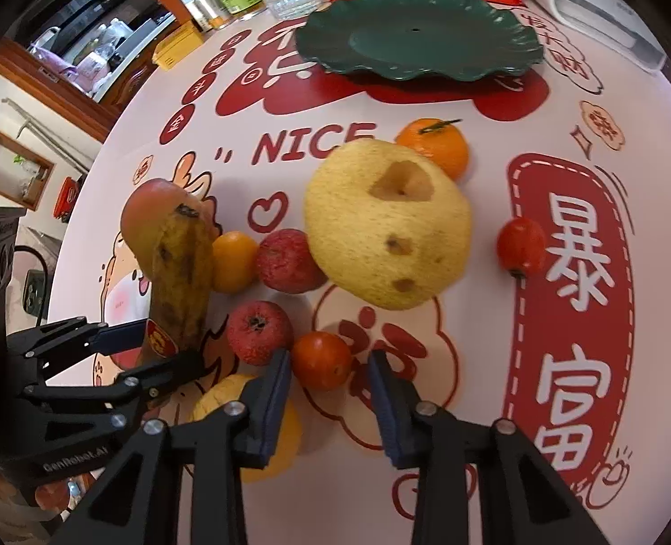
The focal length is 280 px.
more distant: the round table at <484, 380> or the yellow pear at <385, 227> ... The round table.
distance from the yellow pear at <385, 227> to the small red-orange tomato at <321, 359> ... 61 mm.
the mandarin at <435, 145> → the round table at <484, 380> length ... 115 mm.
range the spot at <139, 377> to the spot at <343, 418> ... 106 mm.
